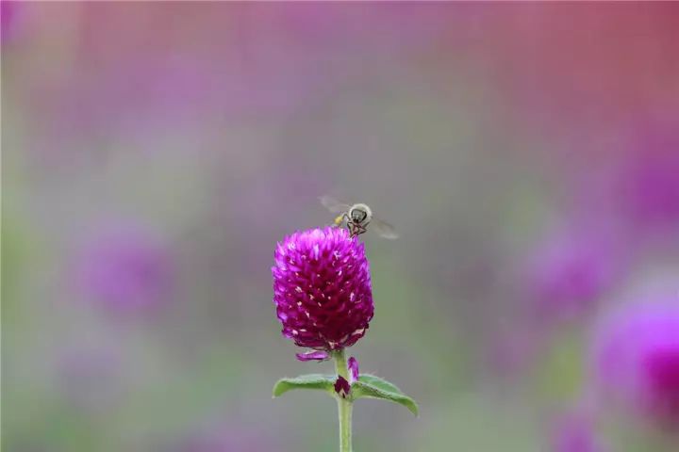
[INFO] distance camera to the bee: 32.1 cm
[INFO] the leaf pair depth (from camera): 26.2 cm
[INFO] proximity winner the spot at <358, 288> vs the spot at <547, 380>: the spot at <358, 288>
[INFO] the globe amaranth flower head near <322, 290> distance to camera: 27.4 cm
[INFO] real distance the spot at <341, 330> to the spot at <344, 315>: 0.3 cm
[INFO] distance camera to the green leaf near <381, 392>: 25.7 cm
